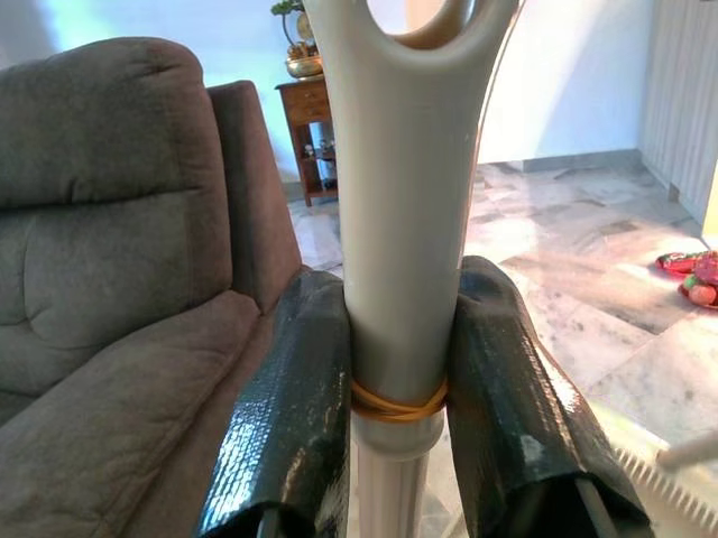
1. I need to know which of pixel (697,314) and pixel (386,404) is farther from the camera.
Farther: pixel (697,314)
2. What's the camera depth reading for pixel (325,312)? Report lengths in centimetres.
8.1 cm, roughly.
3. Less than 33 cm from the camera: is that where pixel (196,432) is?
No
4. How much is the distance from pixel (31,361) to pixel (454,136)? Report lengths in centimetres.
The distance is about 98.7 cm.
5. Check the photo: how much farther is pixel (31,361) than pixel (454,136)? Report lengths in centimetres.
Just about 75.0 cm.
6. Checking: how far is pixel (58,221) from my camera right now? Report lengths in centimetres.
Somewhere near 77.3 cm.
